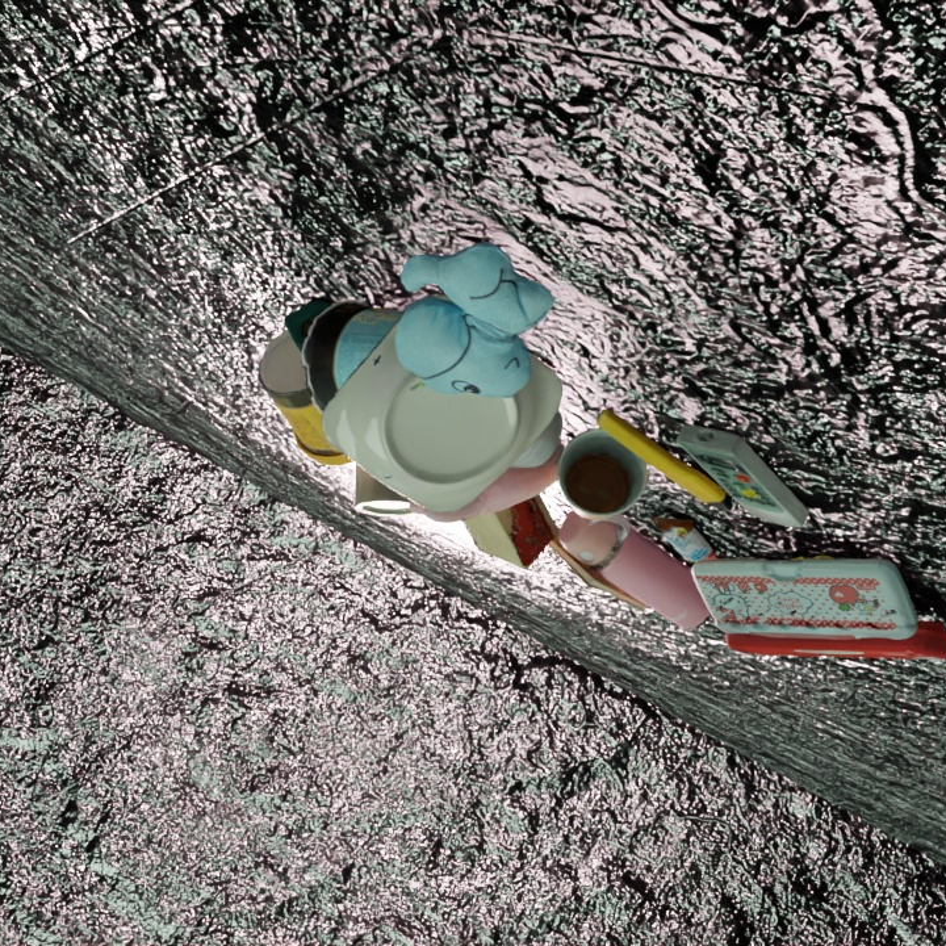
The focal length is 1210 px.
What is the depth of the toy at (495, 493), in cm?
115.3
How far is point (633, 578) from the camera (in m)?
1.345
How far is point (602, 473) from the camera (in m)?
1.064
